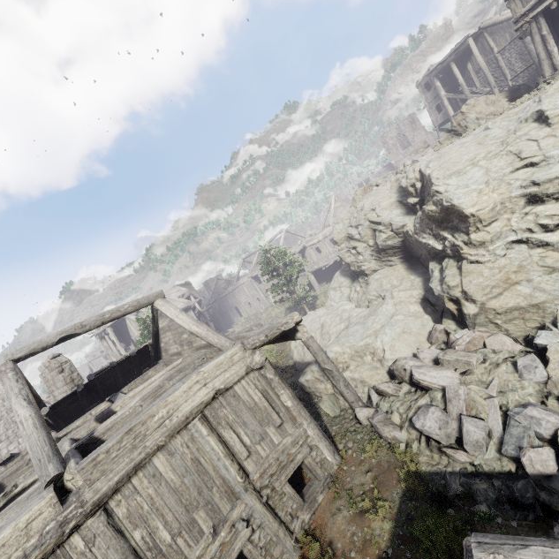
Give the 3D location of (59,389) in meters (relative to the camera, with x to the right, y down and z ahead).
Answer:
(-11.08, 5.57, 14.15)

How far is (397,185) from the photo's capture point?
13.9 metres

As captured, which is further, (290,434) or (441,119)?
(441,119)

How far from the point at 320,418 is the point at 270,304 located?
3228cm

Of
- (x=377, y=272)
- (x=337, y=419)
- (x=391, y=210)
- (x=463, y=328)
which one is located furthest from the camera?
(x=377, y=272)

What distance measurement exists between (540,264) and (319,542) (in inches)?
371

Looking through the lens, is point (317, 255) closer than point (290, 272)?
No

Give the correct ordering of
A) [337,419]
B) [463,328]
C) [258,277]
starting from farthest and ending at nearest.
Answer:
[258,277] > [337,419] > [463,328]

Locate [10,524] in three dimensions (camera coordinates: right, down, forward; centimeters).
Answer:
(-452, 411, 471)

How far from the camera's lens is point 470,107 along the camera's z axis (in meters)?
14.0

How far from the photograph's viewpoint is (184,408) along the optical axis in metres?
6.67

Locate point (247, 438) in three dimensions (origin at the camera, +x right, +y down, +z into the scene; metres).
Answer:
(-0.83, 4.16, 7.36)

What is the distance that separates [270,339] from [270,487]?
3.79 meters

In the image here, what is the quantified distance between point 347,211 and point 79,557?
16.9 metres

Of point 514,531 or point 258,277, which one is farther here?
point 258,277

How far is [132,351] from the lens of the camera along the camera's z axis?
12715 mm

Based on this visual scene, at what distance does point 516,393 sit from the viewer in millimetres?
6635

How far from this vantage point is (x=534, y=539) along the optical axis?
2582 mm

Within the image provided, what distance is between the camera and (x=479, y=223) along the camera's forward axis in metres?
8.59

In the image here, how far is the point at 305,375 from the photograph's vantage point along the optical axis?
13.4 meters

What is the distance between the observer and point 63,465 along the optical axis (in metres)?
5.68

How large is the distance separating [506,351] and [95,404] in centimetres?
1584

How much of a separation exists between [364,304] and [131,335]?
29.4 meters
